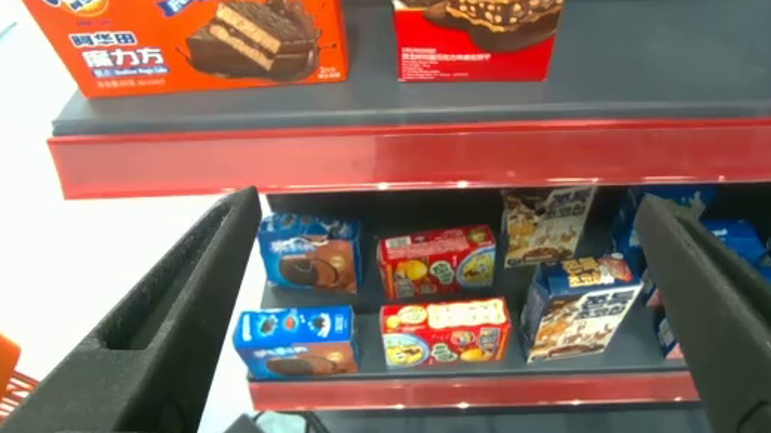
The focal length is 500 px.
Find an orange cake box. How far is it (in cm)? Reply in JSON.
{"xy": [178, 22], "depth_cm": 27.9}
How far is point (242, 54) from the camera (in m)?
0.295
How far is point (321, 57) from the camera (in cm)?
30.0
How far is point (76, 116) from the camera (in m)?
0.303
